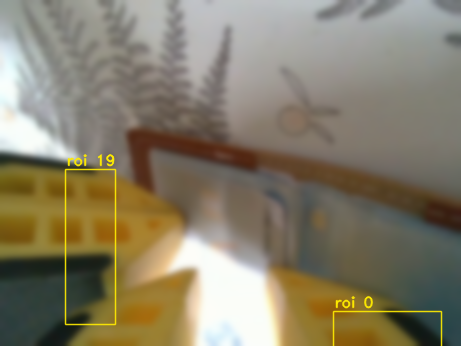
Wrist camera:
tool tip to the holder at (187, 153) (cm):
4.6
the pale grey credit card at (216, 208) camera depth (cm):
9.7
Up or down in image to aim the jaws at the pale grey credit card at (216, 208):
up
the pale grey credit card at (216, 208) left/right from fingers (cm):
0.7 to the left
